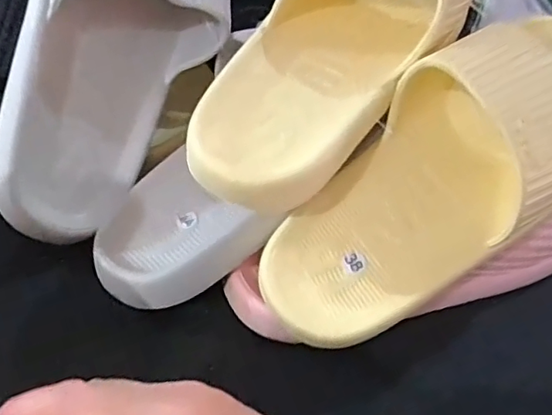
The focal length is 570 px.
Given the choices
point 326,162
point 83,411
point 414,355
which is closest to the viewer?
point 83,411

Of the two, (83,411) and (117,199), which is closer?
(83,411)

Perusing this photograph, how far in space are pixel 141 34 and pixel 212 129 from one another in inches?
5.50

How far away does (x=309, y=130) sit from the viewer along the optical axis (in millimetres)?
304

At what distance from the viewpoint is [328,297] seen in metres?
0.30

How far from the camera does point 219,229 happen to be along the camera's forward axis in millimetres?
338

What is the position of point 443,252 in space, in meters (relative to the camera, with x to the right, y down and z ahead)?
(0.089, 0.024, 0.309)

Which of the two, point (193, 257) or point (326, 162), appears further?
point (193, 257)

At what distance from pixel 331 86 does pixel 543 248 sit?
0.16 meters

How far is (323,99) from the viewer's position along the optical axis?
1.046ft

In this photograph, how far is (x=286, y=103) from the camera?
0.31 metres

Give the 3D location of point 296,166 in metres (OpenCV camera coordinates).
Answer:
(0.010, -0.021, 0.287)

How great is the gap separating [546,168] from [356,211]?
96mm

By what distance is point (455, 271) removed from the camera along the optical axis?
1.000 feet

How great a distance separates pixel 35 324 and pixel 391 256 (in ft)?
0.67

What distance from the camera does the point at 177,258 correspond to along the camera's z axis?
1.080 feet

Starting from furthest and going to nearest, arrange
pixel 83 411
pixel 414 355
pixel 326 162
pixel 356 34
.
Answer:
pixel 356 34 > pixel 414 355 > pixel 326 162 > pixel 83 411

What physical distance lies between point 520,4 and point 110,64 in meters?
0.72

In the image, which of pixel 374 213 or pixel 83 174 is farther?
pixel 83 174

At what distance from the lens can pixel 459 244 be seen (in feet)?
1.02

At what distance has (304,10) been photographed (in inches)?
13.85

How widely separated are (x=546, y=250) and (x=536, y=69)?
0.11 m

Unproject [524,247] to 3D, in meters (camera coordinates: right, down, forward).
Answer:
(0.149, 0.024, 0.351)
